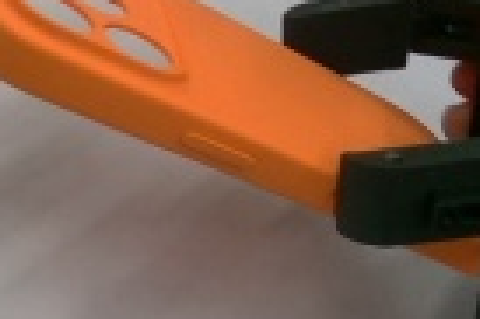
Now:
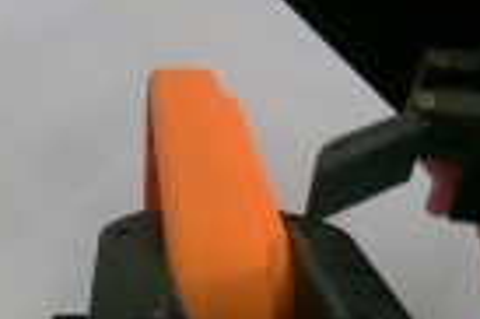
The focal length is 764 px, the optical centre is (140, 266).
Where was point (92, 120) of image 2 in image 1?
out of view
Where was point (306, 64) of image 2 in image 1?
out of view
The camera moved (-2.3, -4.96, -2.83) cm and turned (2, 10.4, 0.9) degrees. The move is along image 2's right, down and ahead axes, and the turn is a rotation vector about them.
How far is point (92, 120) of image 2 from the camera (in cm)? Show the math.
In image 1: out of view, so can't triangulate
Depth: about 35.4 cm
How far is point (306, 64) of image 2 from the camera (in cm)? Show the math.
In image 1: out of view, so can't triangulate
Depth: about 48.9 cm
